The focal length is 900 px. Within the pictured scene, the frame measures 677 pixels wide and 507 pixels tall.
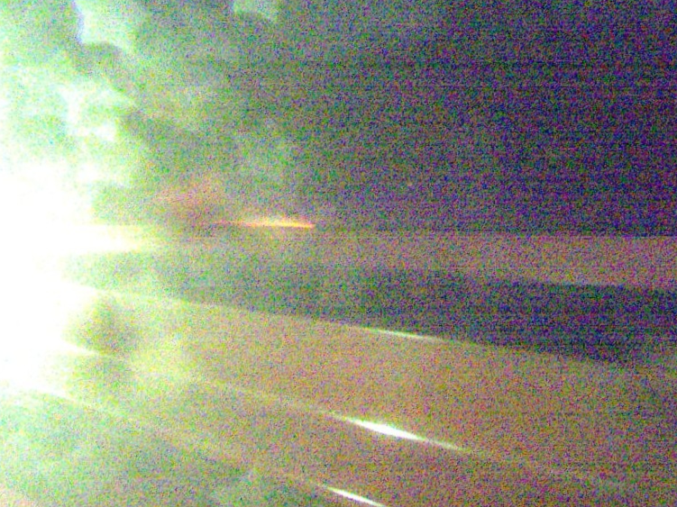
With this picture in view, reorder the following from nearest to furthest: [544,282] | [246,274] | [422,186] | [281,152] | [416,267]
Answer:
1. [544,282]
2. [416,267]
3. [246,274]
4. [422,186]
5. [281,152]

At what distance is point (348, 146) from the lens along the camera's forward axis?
48.5 m

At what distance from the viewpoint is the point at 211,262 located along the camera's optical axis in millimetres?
9346

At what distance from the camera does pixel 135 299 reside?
1060cm

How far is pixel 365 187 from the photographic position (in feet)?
185

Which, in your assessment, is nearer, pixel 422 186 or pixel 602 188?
pixel 602 188

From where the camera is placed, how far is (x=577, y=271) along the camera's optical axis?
18.7ft

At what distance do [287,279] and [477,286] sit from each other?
2.37 metres

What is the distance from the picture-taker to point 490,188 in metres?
40.8

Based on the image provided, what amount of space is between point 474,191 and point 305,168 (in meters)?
18.2

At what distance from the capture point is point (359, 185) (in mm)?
56320

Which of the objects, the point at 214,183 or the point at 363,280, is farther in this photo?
the point at 214,183

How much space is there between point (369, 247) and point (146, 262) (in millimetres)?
3746

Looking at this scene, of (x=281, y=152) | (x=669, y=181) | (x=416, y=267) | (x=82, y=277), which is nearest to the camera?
(x=416, y=267)

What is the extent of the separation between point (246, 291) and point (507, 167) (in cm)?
3921

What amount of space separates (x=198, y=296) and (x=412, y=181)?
3797 centimetres

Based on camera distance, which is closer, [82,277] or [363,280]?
[363,280]

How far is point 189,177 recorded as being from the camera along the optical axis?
230ft

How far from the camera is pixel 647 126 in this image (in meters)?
4.91

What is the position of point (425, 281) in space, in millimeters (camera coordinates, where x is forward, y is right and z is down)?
(6844, 658, 208)

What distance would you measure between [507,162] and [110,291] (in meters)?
37.5

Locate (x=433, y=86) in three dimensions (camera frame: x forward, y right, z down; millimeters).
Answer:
(2982, 316, -542)

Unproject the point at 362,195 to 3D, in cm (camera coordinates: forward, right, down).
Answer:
(5436, 156, -336)
